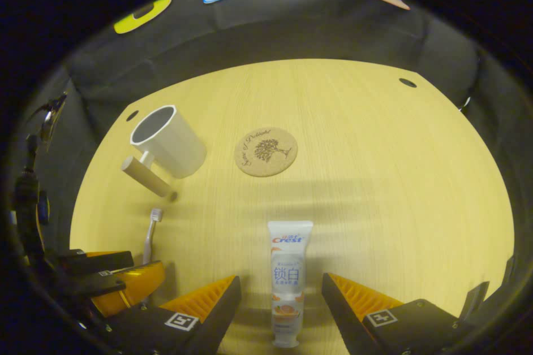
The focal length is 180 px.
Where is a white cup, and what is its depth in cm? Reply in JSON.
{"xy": [163, 137], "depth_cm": 17.3}
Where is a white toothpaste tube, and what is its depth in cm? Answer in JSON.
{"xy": [288, 232], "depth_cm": 18.9}
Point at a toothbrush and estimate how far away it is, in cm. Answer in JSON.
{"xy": [155, 216], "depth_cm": 22.5}
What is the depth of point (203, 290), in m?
0.115
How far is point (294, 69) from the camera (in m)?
0.371
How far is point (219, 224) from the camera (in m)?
0.218
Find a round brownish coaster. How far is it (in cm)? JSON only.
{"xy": [266, 150], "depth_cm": 25.3}
